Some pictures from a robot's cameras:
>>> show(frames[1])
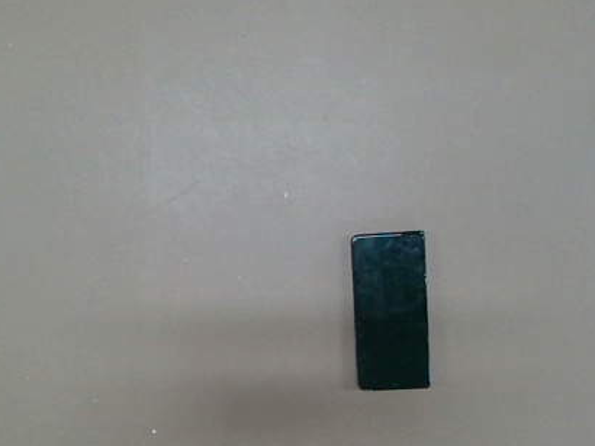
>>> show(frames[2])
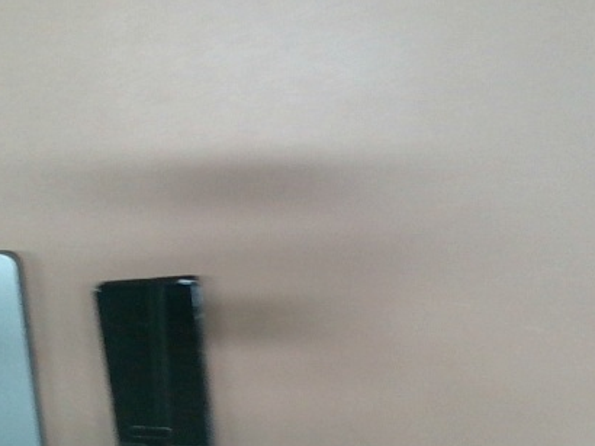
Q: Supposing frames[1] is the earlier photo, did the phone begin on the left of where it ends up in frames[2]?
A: no
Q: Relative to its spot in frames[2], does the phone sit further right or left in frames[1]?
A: right
